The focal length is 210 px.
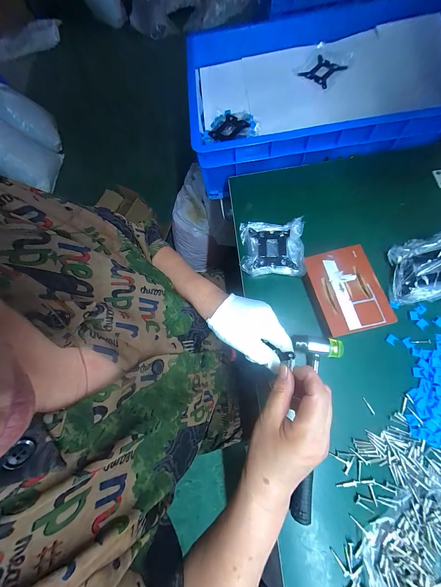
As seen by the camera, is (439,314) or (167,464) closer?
(167,464)

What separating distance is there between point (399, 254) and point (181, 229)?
834mm

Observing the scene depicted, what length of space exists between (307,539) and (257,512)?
0.155 metres

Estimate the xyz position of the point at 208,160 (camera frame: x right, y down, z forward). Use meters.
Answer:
(-0.026, -0.282, 0.450)

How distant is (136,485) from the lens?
0.641 ft

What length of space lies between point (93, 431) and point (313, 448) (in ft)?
0.625

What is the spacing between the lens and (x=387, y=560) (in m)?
0.267

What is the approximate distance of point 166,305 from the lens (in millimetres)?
275

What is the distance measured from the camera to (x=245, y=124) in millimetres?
481

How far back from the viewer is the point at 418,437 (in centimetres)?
30.1

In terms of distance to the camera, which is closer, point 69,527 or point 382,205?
point 69,527

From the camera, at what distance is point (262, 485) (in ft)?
0.688

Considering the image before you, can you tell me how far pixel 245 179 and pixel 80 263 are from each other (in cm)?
40.8

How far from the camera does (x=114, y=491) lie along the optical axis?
17.7 cm

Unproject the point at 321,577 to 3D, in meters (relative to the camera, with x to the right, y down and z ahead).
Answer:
(0.129, 0.364, 0.272)

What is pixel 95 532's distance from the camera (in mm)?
158

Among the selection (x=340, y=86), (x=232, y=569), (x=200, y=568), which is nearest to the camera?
(x=232, y=569)

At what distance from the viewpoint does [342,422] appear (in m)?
0.318

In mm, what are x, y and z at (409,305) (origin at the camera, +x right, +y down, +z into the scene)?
(311, 21, 351)

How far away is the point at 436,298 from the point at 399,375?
14.2 centimetres

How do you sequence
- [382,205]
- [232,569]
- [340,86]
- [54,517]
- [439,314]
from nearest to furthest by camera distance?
[54,517] → [232,569] → [439,314] → [382,205] → [340,86]

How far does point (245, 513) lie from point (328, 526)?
0.170 metres

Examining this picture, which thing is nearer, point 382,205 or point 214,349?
point 214,349
